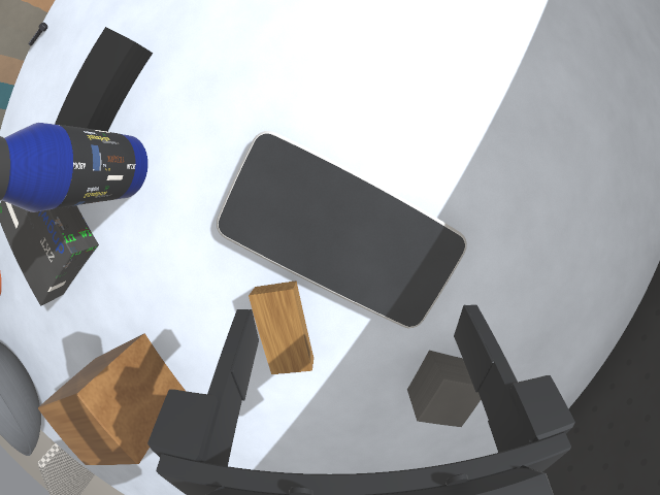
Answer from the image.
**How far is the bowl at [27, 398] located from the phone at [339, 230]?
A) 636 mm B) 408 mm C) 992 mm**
B) 408 mm

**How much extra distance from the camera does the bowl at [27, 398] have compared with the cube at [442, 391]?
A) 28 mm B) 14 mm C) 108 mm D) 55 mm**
A) 28 mm

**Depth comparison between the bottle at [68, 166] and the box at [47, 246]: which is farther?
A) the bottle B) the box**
B) the box

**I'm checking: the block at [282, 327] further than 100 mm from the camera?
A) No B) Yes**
B) Yes

